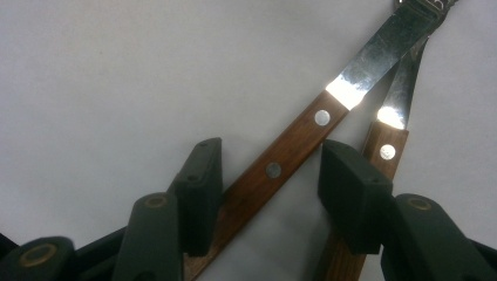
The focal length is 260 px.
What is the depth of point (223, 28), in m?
0.111
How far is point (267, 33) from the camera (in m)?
0.110
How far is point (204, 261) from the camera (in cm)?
8.6
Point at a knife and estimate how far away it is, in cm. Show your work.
Position in the image: (416, 19)
Endpoints: (296, 117), (322, 141)
Apparent size = sqrt((322 - 296)**2 + (141 - 117)**2) = 35 px
Real size ~ 1.4 cm
Depth = focal length * real size / apparent size = 260 * 1.4 / 35 = 10.4 cm
